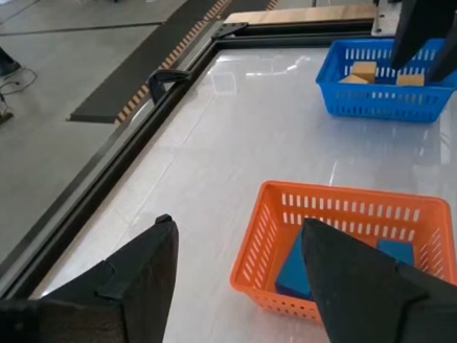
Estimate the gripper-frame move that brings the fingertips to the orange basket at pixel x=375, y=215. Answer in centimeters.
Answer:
13.8 centimeters to the right, 8.4 centimeters down and 17.5 centimeters forward.
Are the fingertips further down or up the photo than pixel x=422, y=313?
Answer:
Up.
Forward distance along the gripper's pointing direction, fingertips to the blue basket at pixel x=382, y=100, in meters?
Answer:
0.317 meters.
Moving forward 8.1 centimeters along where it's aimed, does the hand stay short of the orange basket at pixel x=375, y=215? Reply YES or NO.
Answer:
YES.
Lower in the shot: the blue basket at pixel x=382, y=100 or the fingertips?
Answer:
The fingertips.
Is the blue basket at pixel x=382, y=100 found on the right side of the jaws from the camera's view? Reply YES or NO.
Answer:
YES.
